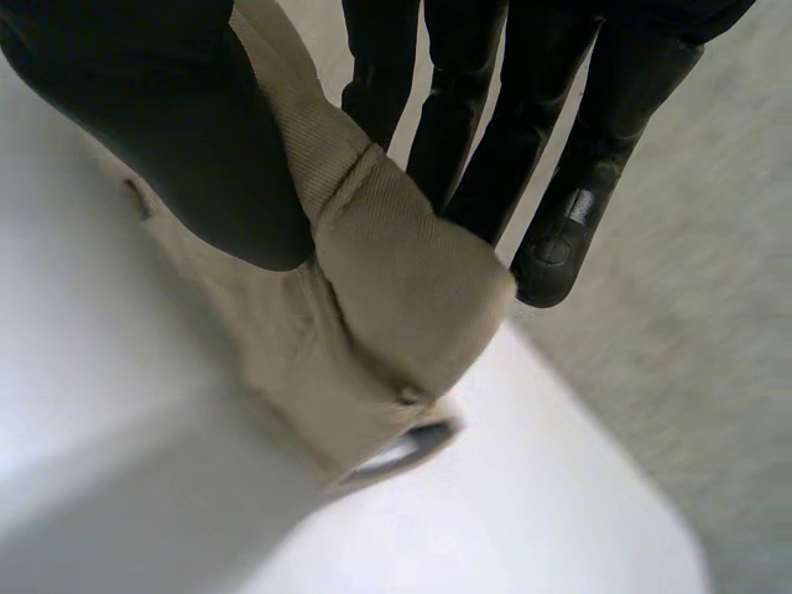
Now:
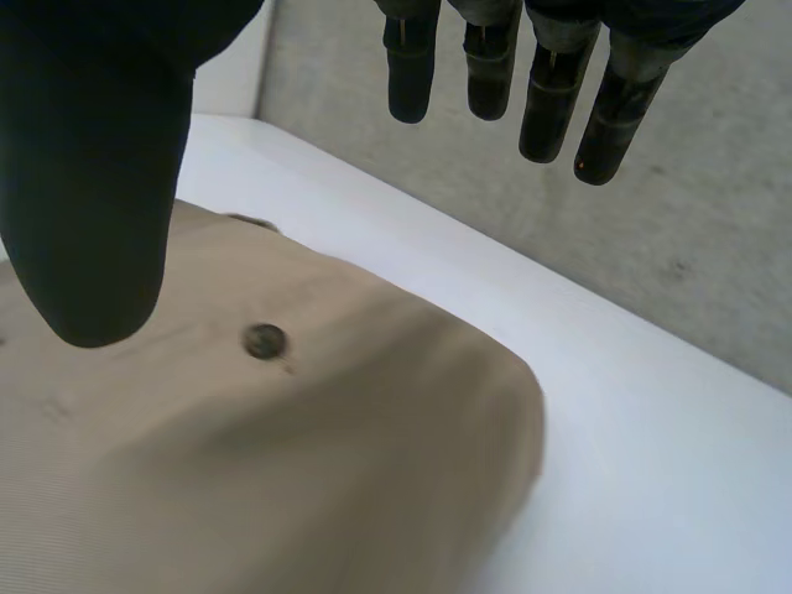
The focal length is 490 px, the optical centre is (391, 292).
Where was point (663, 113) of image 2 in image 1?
[558, 135]
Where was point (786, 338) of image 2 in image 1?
[574, 340]
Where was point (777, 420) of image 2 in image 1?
[543, 394]
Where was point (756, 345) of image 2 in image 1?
[554, 339]
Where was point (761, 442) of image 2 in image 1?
[524, 406]
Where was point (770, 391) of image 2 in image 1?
[549, 374]
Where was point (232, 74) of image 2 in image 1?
out of view
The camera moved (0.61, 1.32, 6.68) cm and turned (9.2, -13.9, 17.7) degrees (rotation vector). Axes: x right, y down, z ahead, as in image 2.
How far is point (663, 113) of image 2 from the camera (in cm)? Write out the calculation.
Same point in image 1: (558, 135)
Lens distortion: small
Without the rotation = (558, 135) rotated by (-9.2, 13.9, -17.7) degrees = (642, 142)
Parallax in y = 142 - 113 = 29 px
Pixels from centre = 142 - 292 = -150 px
Depth = (focal length * move down - pixels from centre * move ahead) / parallax = (490 * 1.32 - (-150) * 6.68) / 29 = (646.8 - (-1002)) / 29 = 1648.8 / 29 = 56.9 cm
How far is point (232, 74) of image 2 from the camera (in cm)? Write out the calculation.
Same point in image 1: out of view, so can't triangulate
Depth ≈ 87.4 cm
